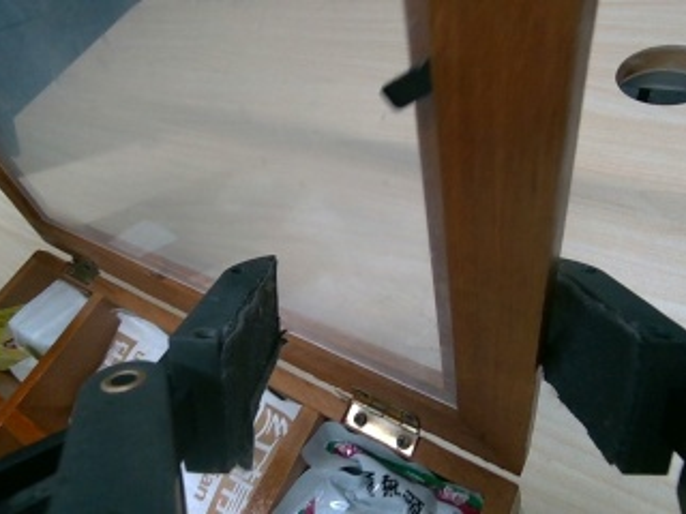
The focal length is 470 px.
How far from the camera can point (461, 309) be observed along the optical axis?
3.38 inches

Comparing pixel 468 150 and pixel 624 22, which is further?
pixel 624 22

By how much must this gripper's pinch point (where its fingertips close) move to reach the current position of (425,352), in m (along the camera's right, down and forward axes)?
(0.006, 0.017, 0.002)

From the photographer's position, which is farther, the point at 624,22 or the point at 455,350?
the point at 624,22

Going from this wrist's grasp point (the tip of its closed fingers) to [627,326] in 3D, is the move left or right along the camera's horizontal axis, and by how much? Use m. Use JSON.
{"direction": "right", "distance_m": 0.028}

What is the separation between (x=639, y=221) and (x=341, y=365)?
0.154 m

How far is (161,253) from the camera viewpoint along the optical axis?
197mm

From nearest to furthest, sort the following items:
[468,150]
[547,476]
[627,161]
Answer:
[468,150]
[547,476]
[627,161]

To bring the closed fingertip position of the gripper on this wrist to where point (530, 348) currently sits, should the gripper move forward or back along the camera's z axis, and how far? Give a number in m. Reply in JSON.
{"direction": "back", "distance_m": 0.029}

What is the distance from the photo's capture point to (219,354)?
69mm

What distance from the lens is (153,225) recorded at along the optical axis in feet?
0.600

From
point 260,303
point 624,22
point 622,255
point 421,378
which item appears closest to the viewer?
point 260,303

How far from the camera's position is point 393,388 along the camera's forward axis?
150mm

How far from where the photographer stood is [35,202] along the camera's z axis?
0.242 m

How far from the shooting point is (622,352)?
0.068m

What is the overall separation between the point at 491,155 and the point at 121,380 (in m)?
0.060

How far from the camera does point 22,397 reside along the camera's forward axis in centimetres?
20.1

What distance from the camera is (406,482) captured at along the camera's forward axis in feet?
0.451

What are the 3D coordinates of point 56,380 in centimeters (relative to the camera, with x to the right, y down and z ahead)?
(-12.6, 5.4, 21.1)

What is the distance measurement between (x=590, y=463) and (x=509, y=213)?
0.143 metres

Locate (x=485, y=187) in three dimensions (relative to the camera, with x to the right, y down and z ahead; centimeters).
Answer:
(2.0, -1.0, 6.6)

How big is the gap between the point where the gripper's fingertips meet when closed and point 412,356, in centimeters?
2.3

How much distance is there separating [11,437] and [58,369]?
31mm

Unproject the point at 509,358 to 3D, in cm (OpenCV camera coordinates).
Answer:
(3.2, 1.9, 8.7)

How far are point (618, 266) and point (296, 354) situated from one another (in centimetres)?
14.4

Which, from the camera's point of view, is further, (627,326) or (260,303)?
(260,303)

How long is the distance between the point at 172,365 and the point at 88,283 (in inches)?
7.22
